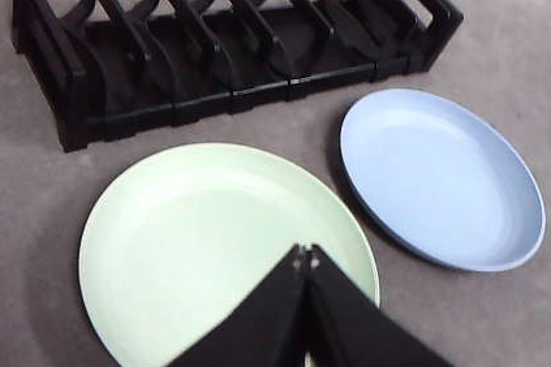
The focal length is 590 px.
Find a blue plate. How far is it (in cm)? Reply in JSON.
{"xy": [439, 177], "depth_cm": 54.7}
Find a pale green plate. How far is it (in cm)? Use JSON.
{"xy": [189, 228], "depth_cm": 41.8}
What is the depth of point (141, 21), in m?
0.505
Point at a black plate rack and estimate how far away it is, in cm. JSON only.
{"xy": [134, 72], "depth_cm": 42.7}
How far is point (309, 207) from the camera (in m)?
0.452
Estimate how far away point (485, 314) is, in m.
0.464
